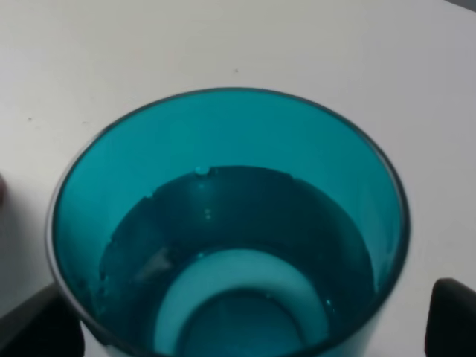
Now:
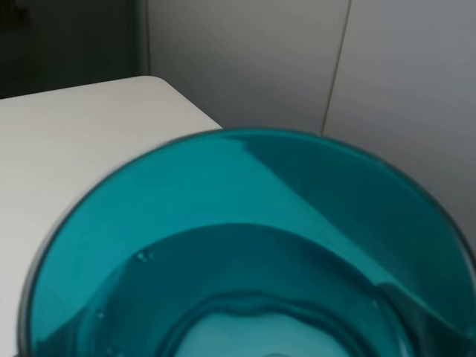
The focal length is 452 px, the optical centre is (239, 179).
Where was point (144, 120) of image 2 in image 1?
out of view
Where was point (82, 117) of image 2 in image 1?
out of view
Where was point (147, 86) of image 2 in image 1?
out of view
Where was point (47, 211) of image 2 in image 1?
out of view
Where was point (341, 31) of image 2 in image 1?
out of view
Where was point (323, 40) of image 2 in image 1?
out of view
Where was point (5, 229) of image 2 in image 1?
out of view
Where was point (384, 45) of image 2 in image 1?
out of view
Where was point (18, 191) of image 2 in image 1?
out of view
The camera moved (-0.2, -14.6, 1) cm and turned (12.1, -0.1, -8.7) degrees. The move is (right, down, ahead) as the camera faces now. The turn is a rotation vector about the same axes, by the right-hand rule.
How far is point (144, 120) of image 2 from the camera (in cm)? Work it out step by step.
Match in image 1: out of view, so can't triangulate
Estimated depth ≈ 53.5 cm
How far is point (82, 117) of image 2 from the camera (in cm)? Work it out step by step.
Match in image 1: out of view, so can't triangulate
Estimated depth ≈ 52.9 cm
